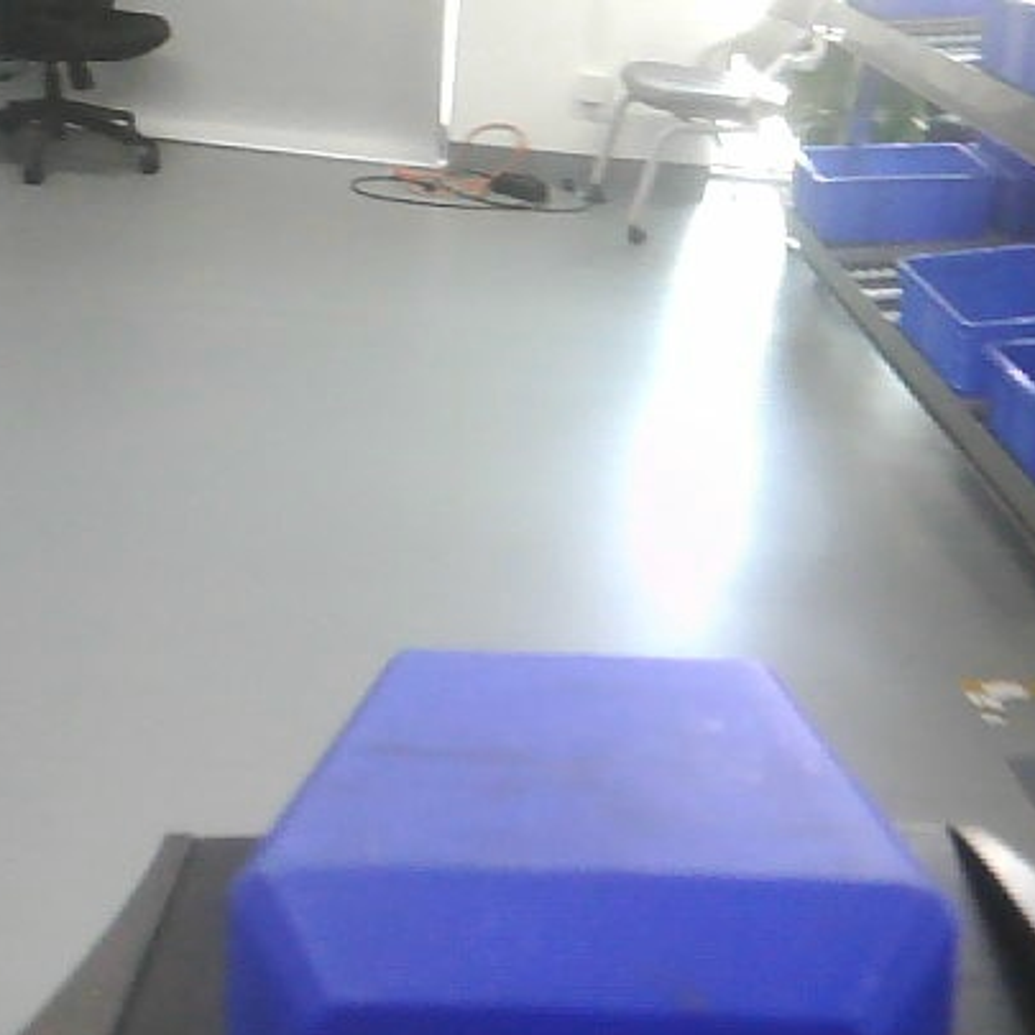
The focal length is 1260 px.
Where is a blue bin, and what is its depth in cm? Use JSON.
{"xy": [591, 957], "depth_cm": 7.1}
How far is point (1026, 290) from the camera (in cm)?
261.4
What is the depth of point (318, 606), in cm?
196.7
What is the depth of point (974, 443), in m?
2.284
